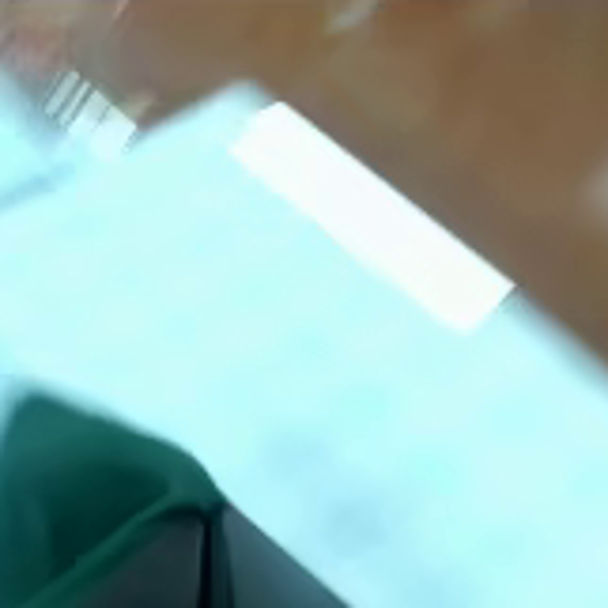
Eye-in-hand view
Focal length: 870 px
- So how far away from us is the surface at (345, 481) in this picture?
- 640 millimeters
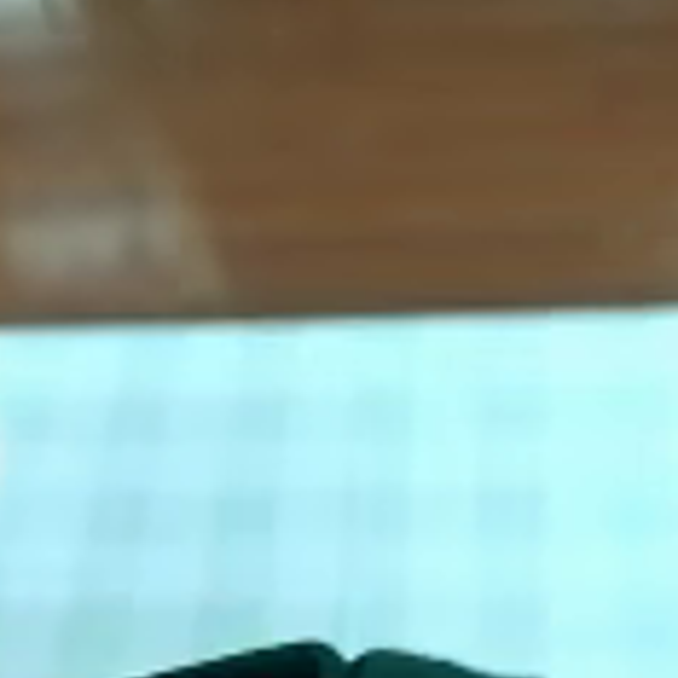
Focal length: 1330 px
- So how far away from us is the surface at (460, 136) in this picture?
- 957 millimeters
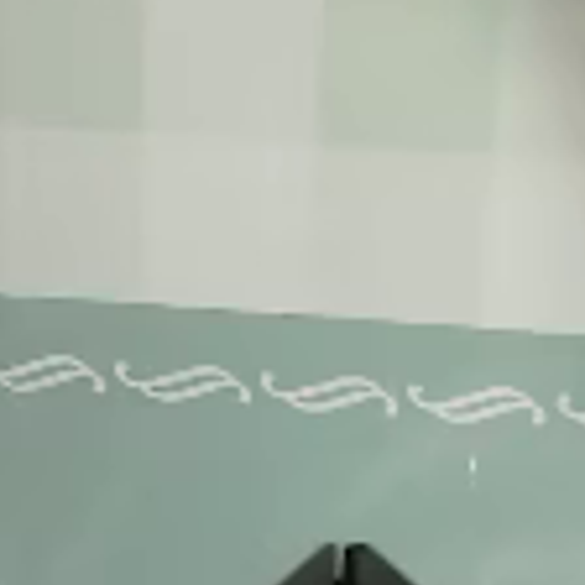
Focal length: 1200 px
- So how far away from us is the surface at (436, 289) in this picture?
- 293 millimeters
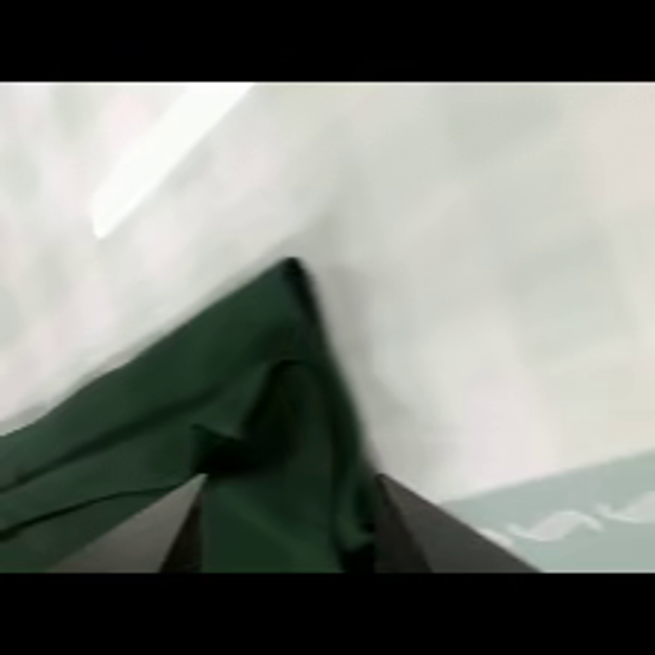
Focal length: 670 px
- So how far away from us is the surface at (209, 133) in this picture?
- 336 millimeters
